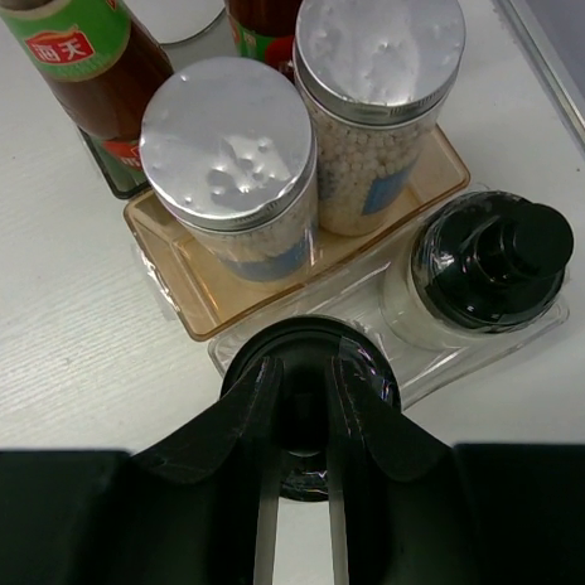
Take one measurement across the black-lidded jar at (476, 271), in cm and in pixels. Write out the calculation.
True size ≈ 5.5 cm
Opposite edges: (427, 223), (528, 323)
Apparent size = √((528 − 427)² + (323 − 223)²) = 142 px
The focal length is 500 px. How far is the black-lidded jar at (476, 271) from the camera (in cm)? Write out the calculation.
Distance = focal length × true size ÷ apparent size = 500 × 5.5 ÷ 142 = 19.4 cm
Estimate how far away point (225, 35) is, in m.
0.289
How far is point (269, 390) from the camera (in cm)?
11.3
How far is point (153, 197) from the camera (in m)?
0.251
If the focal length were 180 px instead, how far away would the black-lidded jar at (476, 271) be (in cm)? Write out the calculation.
Distance = focal length × true size ÷ apparent size = 180 × 5.5 ÷ 142 = 7.0 cm
